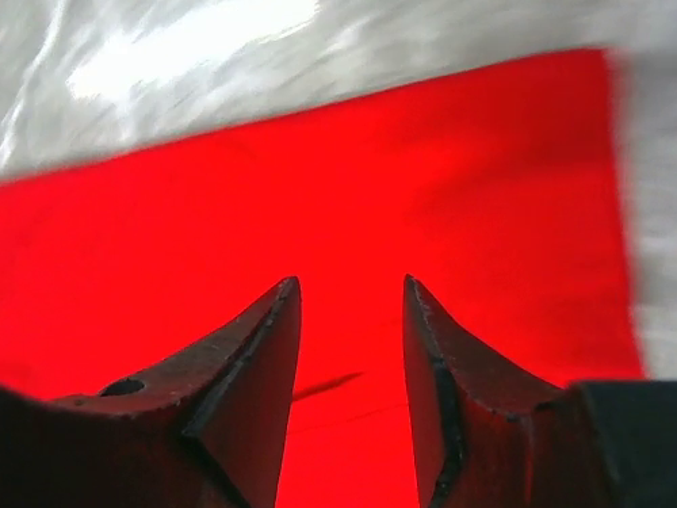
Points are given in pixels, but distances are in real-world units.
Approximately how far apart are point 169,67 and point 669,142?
191 millimetres

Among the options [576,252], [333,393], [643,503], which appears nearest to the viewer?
[643,503]

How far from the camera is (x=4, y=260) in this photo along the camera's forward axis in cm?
26.5

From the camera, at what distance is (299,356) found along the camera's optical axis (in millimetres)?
254

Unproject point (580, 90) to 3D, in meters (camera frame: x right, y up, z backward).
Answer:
(0.086, 0.058, -0.181)

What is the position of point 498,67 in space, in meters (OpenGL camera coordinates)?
(0.057, 0.067, -0.183)

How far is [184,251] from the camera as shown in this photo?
0.792ft

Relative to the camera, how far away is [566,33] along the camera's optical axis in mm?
175

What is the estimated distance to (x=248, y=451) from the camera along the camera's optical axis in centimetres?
9.2

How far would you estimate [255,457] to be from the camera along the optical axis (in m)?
0.097

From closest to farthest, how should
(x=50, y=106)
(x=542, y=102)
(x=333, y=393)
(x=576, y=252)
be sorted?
(x=542, y=102) → (x=576, y=252) → (x=50, y=106) → (x=333, y=393)

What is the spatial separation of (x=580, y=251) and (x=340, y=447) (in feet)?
0.501

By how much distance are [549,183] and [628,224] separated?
37mm

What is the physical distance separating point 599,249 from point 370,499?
6.90 inches

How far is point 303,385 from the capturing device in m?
0.261

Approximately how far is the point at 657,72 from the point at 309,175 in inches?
5.19

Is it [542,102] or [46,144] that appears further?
[46,144]

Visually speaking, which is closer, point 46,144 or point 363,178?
point 363,178

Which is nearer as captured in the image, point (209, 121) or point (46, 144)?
point (209, 121)

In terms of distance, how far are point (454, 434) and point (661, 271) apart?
0.188m

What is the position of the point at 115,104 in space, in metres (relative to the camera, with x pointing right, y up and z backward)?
(-0.092, 0.062, -0.221)

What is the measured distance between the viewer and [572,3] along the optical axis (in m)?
0.170

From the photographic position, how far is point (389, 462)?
27.1 centimetres
